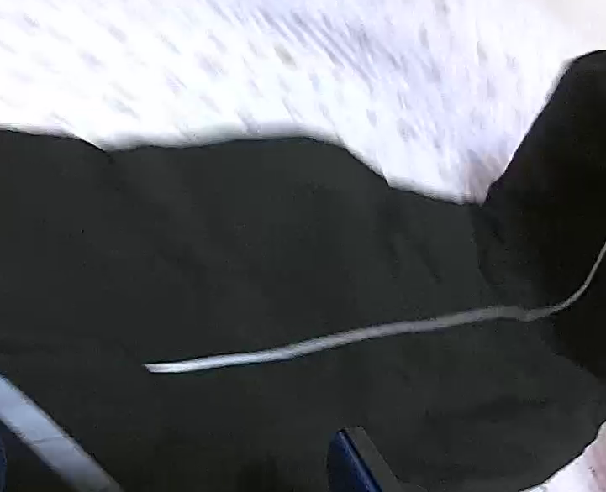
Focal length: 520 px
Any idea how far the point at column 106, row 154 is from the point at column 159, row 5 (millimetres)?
Roughly 235 millimetres in a straight line.
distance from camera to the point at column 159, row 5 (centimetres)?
It's about 40.0 centimetres away.
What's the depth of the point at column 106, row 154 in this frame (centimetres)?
Estimated at 23.4 centimetres.
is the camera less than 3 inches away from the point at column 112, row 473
No.
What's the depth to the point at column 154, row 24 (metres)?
Its depth is about 0.377 metres.
